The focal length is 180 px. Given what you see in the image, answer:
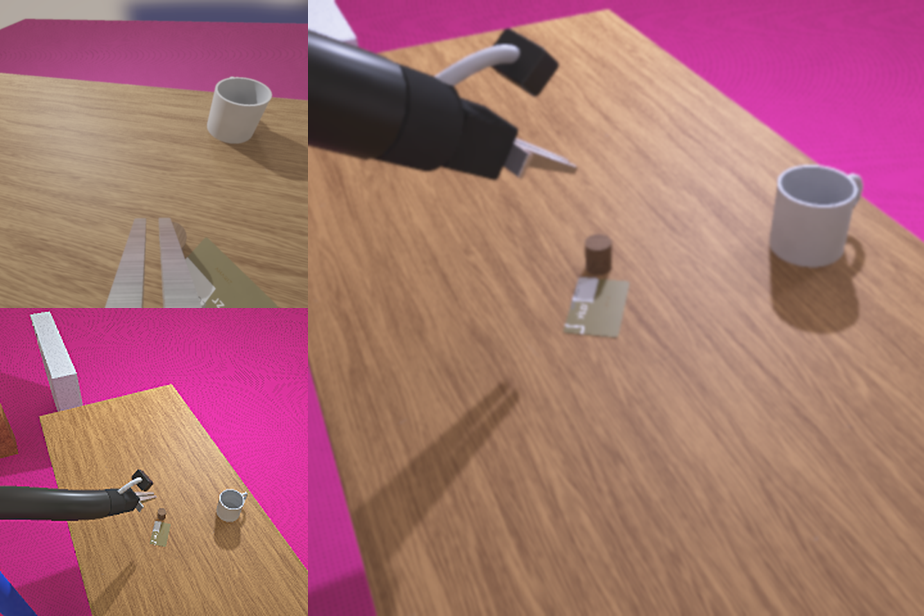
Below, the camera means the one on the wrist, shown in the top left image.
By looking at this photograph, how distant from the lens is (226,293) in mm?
181

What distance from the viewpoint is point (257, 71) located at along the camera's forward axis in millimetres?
2292

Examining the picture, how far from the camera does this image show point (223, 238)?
215 mm

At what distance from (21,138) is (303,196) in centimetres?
46.9

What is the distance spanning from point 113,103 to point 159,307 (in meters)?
0.360

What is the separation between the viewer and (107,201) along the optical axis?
0.253m

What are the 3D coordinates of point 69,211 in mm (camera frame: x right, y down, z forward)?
(-114, 78, 246)

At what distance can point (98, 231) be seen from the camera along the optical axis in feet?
0.746

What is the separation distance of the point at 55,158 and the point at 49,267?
16.6cm

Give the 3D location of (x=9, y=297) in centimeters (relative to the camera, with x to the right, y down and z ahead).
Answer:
(-14.9, 14.8, 18.9)

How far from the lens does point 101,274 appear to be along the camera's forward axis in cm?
19.8

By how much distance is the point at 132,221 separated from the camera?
0.233m

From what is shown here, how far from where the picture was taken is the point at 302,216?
0.746ft

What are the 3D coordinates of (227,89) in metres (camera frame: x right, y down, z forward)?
(0.128, -0.113, 0.319)

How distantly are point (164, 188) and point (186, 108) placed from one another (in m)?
0.195

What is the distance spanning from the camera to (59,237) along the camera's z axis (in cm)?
22.5
